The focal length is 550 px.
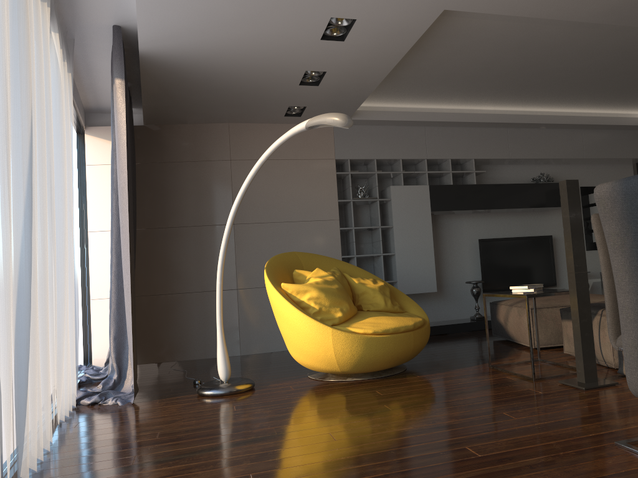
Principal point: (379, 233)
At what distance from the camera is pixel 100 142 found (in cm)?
574

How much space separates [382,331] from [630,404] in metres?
1.66

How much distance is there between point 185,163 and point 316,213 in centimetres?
148

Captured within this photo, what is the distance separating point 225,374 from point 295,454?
168 centimetres

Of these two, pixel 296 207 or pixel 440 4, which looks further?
pixel 296 207

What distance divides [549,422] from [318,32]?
9.61ft

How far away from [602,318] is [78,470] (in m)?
3.22

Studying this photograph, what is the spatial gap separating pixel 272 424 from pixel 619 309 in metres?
2.09

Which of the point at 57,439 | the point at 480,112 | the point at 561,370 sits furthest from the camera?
the point at 480,112

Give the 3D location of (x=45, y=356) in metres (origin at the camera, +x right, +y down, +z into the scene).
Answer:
(-1.63, 0.60, 2.68)

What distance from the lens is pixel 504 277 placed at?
23.2ft

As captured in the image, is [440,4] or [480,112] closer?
[440,4]

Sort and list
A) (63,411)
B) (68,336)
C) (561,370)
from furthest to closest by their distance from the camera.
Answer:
(561,370) > (68,336) > (63,411)

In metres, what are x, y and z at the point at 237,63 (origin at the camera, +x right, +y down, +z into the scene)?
(-1.12, -1.35, 4.35)

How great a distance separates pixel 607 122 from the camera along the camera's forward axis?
23.6 feet

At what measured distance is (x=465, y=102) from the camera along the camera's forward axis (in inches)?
253

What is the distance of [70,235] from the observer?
12.2ft

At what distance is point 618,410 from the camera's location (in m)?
2.76

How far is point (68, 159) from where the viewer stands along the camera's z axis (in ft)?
12.4

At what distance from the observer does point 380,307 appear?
178 inches

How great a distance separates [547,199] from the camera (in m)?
7.08

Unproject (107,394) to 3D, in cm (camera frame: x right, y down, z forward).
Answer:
(-190, 112, 383)
